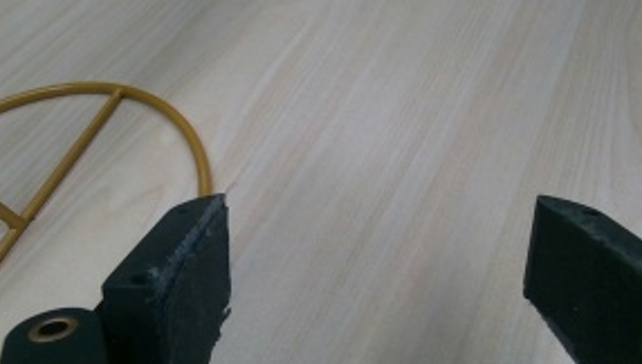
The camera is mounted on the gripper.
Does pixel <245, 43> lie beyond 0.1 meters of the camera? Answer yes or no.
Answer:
yes
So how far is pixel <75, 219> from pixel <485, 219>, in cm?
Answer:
16.2 centimeters
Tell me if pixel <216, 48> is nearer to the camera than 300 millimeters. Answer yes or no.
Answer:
yes
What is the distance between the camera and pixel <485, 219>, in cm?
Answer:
17.6 centimeters
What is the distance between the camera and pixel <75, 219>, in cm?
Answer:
20.1 centimeters
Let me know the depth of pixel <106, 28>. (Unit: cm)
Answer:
27.1 centimeters
